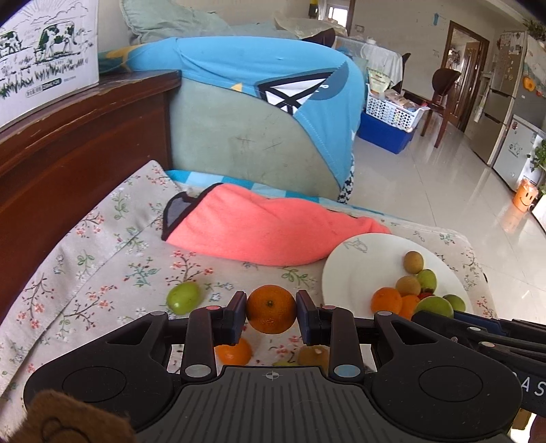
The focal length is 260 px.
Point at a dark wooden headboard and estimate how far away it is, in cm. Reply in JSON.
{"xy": [63, 157], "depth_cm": 20.7}
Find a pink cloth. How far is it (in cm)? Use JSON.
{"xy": [235, 223], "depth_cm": 29.9}
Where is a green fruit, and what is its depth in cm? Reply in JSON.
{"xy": [184, 297], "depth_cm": 21.8}
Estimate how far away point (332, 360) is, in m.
0.066
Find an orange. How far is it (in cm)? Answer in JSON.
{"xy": [270, 305], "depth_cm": 13.3}
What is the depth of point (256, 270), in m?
0.284
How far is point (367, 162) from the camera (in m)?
1.395
